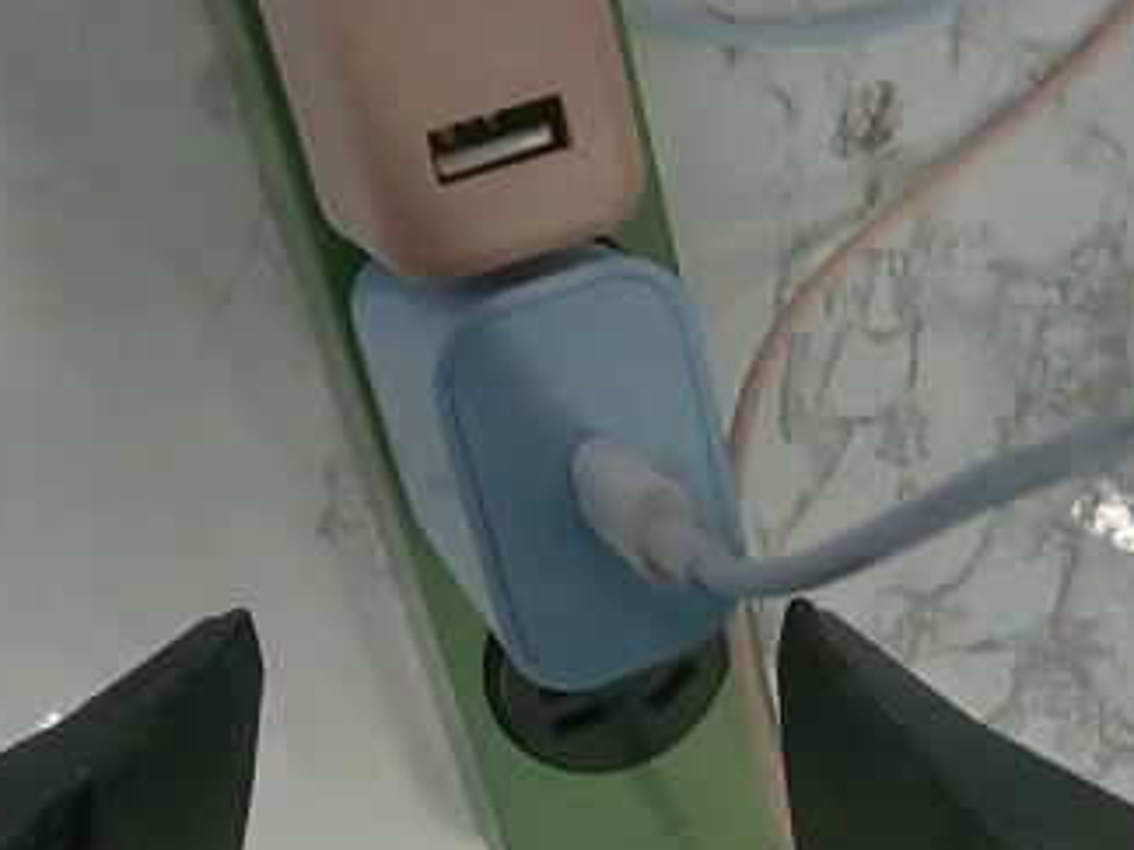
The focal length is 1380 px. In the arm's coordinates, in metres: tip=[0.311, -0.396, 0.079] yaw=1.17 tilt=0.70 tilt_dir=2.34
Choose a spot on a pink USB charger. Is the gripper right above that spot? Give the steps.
Pink USB charger: at (435, 19)
Where the gripper would land: (515, 649)
Error right in the picture ≈ -0.012 m
Error up in the picture ≈ 0.063 m
Picture right, in the arm's axes = (cos(yaw), sin(yaw)) = (cos(1.17), sin(1.17)) = (0.390, 0.921)
Picture up, in the arm's axes = (-sin(yaw), cos(yaw)) = (-0.921, 0.390)
Move = error right · picture right + error up · picture up = -0.012 · (0.390, 0.921) + 0.063 · (-0.921, 0.390) = (-0.063, 0.014) m
Goal = tip + move = (0.311, -0.396) + (-0.063, 0.014) = (0.248, -0.382) m
Length of the move = √((-0.063)² + 0.014²) = 0.065 m
Lined up (within 0.02 m)? 0.065 ≥ 0.02, so no
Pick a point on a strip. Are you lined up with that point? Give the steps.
Strip: at (617, 841)
Where the gripper would land: (515, 649)
Error right in the picture ≈ 0.027 m
Error up in the picture ≈ -0.048 m
Picture right, in the arm's axes = (cos(yaw), sin(yaw)) = (cos(1.17), sin(1.17)) = (0.390, 0.921)
Picture up, in the arm's axes = (-sin(yaw), cos(yaw)) = (-0.921, 0.390)
Move = error right · picture right + error up · picture up = 0.027 · (0.390, 0.921) + (-0.048) · (-0.921, 0.390) = (0.055, 0.006) m
Goal = tip + move = (0.311, -0.396) + (0.055, 0.006) = (0.366, -0.390) m
Length of the move = √(0.055² + 0.006²) = 0.055 m
Lined up (within 0.02 m)? 0.055 ≥ 0.02, so no
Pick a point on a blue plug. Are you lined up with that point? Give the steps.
Blue plug: at (551, 473)
Where the gripper would land: (515, 649)
Error right in the picture ≈ 0.000 m
Error up in the picture ≈ 0.022 m
Picture right, in the arm's axes = (cos(yaw), sin(yaw)) = (cos(1.17), sin(1.17)) = (0.390, 0.921)
Picture up, in the arm's axes = (-sin(yaw), cos(yaw)) = (-0.921, 0.390)
Move = error right · picture right + error up · picture up = 0.000 · (0.390, 0.921) + 0.022 · (-0.921, 0.390) = (-0.020, 0.009) m
Goal = tip + move = (0.311, -0.396) + (-0.020, 0.009) = (0.291, -0.387) m
Length of the move = √((-0.020)² + 0.009²) = 0.022 m
Lined up (within 0.02 m)? 0.022 ≥ 0.02, so no
